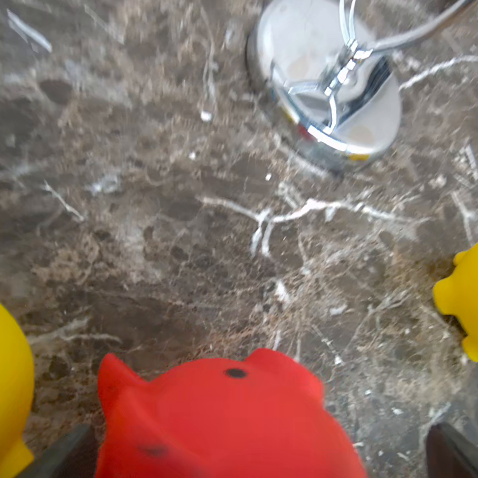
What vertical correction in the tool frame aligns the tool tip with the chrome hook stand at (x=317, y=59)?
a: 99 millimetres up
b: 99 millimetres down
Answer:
a
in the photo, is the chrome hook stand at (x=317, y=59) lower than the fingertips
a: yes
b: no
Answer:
b
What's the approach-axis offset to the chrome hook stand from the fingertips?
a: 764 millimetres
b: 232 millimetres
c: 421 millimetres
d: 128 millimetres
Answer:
b
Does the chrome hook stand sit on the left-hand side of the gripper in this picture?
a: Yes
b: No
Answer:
b
